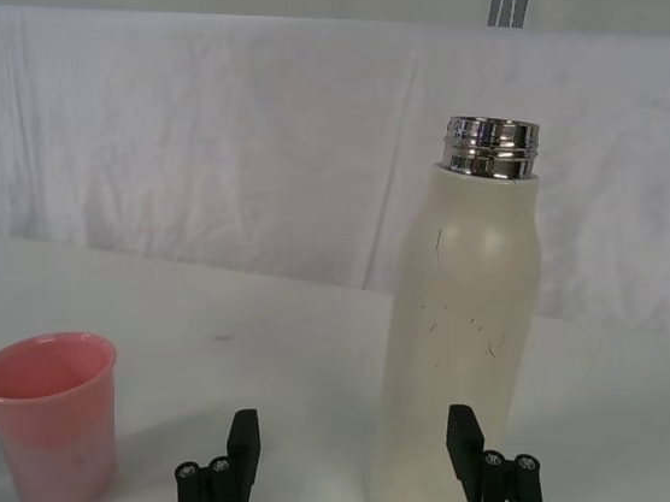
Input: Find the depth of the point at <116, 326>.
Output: Somewhere near 18.2 inches.
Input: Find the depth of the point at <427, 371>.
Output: Somewhere near 8.6 inches.
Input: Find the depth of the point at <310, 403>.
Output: Somewhere near 14.6 inches.
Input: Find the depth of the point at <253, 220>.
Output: Somewhere near 25.9 inches.
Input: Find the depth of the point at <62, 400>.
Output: Somewhere near 9.3 inches.
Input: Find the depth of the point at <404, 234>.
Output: Somewhere near 24.2 inches.
